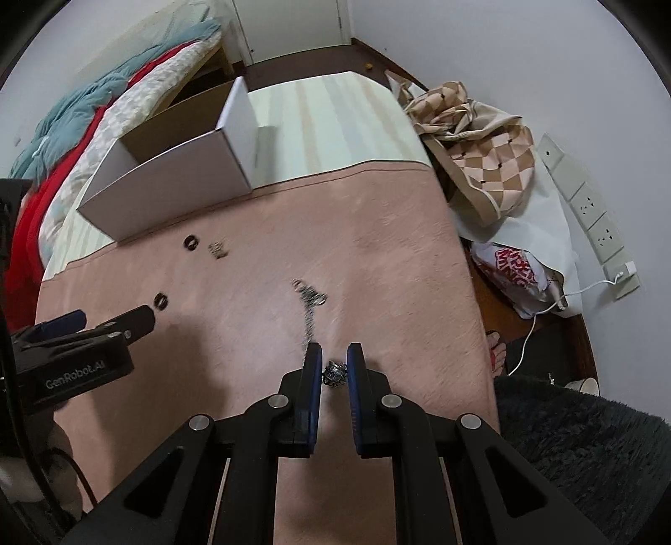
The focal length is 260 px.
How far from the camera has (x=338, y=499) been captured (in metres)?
0.109

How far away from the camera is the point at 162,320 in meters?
0.165

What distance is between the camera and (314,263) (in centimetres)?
16.9

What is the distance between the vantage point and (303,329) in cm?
15.2

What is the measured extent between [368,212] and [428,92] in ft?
2.032

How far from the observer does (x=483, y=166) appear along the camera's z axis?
0.502 meters

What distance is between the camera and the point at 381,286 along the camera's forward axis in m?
0.158

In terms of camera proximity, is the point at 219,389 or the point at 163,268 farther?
the point at 163,268

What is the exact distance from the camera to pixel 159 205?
0.184 m

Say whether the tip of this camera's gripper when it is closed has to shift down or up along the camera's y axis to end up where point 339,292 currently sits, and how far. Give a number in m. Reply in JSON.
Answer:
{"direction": "up", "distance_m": 0.031}

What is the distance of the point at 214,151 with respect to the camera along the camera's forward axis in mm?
154

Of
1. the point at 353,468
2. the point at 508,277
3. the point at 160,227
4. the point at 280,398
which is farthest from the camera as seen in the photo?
the point at 508,277

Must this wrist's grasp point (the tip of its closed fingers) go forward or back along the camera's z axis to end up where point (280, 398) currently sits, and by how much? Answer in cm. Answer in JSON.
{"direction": "back", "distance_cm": 5.4}

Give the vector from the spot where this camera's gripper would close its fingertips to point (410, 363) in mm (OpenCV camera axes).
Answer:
(43, 8, 8)

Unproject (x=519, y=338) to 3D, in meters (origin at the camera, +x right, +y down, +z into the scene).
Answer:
(0.456, 0.133, 0.505)

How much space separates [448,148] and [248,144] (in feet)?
1.929

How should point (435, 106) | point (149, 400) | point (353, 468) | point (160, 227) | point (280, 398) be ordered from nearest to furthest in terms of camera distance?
point (280, 398) → point (353, 468) → point (149, 400) → point (160, 227) → point (435, 106)

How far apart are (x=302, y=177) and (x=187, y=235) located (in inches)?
4.40

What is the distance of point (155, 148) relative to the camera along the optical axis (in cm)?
22.8

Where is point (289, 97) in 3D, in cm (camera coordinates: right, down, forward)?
(-5.9, -24.9, 27.3)

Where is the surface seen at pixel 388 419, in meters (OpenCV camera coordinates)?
(0.016, 0.040, 0.069)

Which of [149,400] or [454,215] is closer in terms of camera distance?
[149,400]

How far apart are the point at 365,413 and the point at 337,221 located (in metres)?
0.138

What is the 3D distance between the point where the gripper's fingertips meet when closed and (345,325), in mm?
25

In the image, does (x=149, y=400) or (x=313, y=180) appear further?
(x=313, y=180)

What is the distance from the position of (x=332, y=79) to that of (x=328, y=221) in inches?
10.36

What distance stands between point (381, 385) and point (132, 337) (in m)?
0.129
